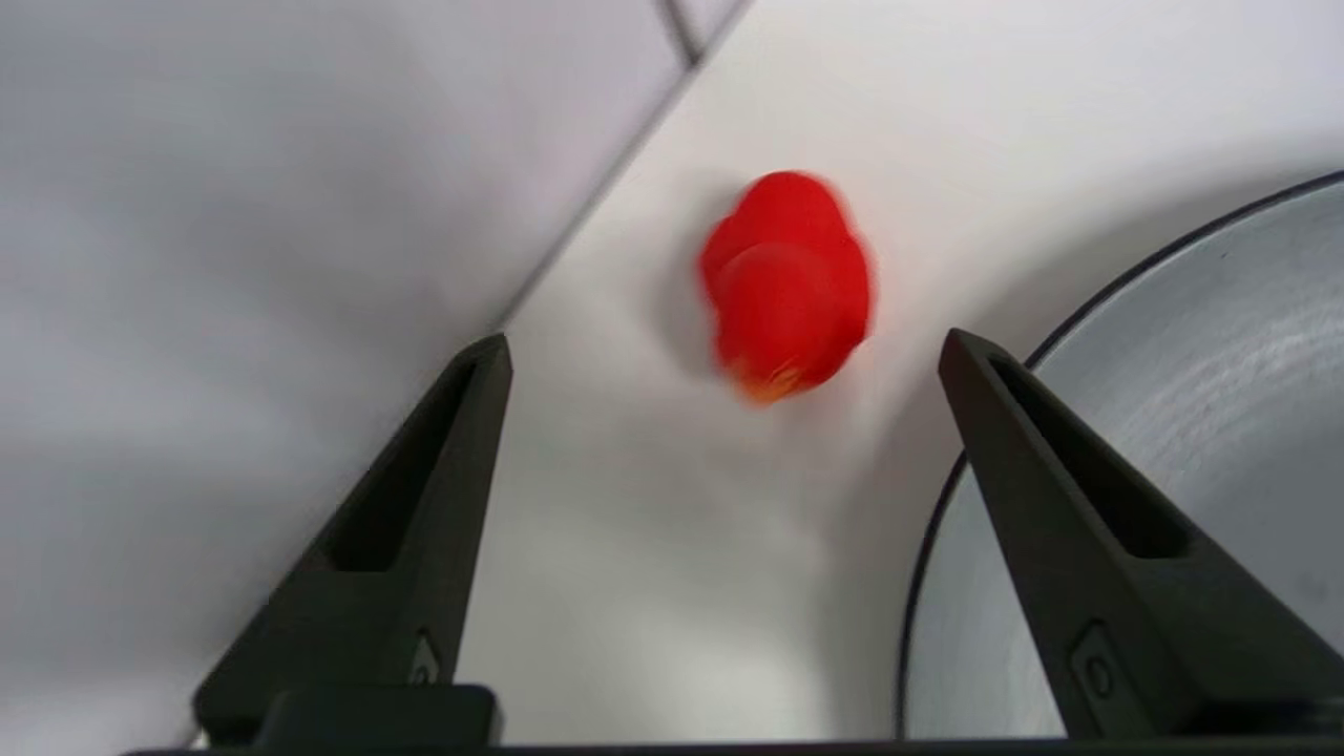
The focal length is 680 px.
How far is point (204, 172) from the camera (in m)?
0.123
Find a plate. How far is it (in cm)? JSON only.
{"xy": [1208, 441], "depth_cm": 14.5}
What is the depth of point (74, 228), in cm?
11.3
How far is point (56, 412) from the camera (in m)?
0.130
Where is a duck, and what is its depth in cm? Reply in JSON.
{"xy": [786, 284], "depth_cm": 14.2}
